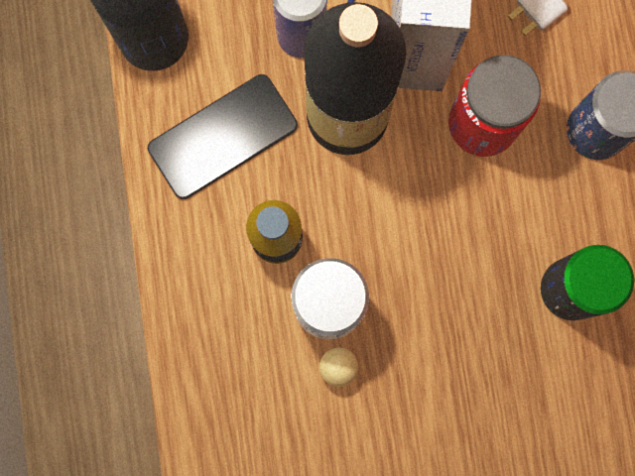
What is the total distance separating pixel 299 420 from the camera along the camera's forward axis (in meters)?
1.157

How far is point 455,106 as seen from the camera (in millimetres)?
1128

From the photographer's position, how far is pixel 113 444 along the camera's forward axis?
178.8 cm

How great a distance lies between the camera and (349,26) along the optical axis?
888 millimetres

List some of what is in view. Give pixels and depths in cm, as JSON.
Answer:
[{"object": "can", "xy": [587, 283], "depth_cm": 105.3}]

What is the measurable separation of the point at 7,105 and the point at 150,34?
0.848 metres

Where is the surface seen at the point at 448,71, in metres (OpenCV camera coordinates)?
(0.131, -0.166, 1.123)

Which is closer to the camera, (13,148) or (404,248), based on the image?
(404,248)

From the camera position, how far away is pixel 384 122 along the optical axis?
1.111 m

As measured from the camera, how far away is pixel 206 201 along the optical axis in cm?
118.5

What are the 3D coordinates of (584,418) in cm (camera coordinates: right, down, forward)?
(27.5, 18.7, 115.8)

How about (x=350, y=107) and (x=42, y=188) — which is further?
(x=42, y=188)

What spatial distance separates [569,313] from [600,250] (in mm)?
87

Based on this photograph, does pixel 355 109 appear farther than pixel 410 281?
No

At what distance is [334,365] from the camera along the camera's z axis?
44.29 inches

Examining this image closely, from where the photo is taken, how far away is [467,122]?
1.094 m

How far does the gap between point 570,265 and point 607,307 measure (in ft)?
0.172

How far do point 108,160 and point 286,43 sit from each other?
75.3cm
